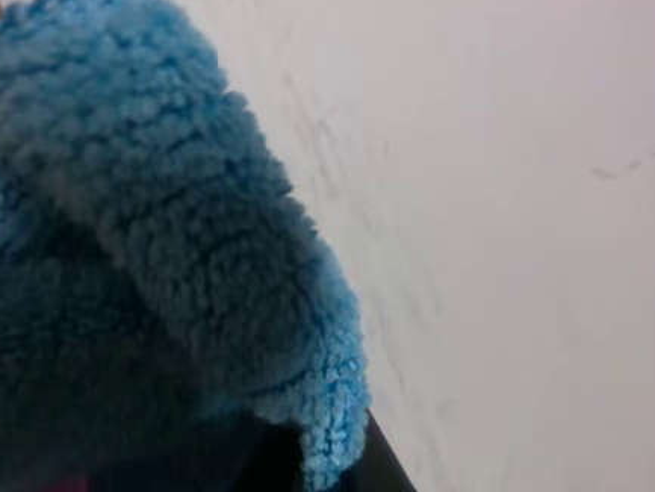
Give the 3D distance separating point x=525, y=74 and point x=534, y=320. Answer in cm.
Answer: about 14.2 cm
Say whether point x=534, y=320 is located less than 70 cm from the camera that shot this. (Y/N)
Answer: Y
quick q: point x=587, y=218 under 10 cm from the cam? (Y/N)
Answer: N
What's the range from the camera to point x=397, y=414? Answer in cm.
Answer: about 34.6 cm
